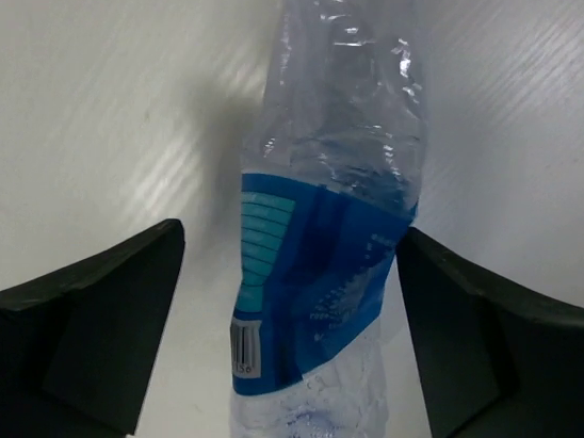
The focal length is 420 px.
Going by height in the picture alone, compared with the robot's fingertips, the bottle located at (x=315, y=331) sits lower.
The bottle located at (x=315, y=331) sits 0.035 meters from the gripper's fingertips.
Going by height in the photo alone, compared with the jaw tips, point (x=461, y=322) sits lower.
